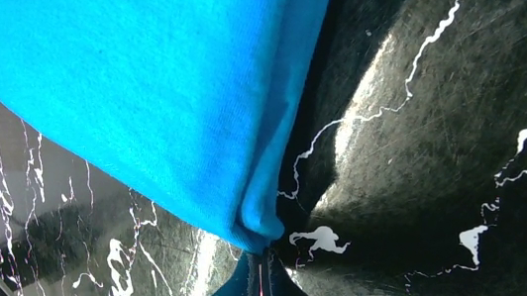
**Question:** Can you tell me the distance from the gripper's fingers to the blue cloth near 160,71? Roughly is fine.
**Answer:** 7 centimeters

